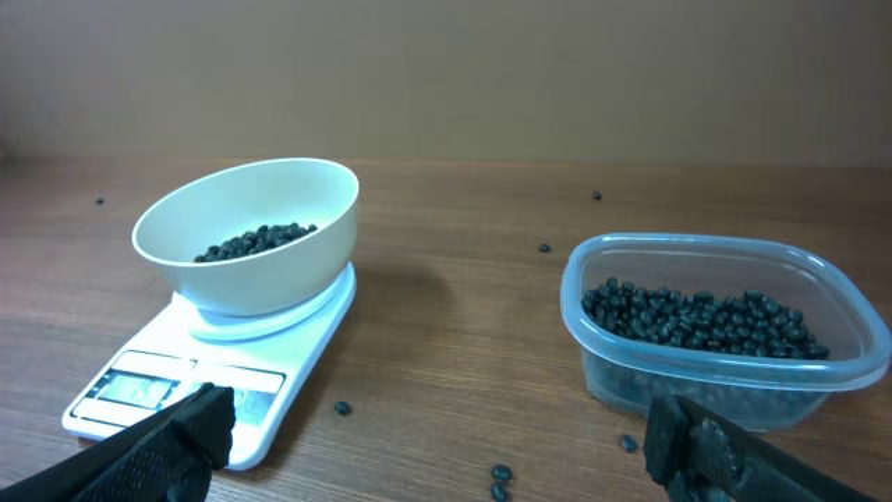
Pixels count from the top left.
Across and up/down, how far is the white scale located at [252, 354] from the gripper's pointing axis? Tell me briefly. The gripper should go 13.6 cm left and 13.1 cm down.
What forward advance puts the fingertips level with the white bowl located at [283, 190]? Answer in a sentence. The gripper's remaining advance to be level with the white bowl located at [283, 190] is 33.2 cm.
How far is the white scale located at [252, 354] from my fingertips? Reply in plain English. Distance from the fingertips to the white scale located at [252, 354]: 26.8 cm.
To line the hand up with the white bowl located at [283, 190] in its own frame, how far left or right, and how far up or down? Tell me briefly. The gripper should go 14.9 cm left and 5.2 cm down.
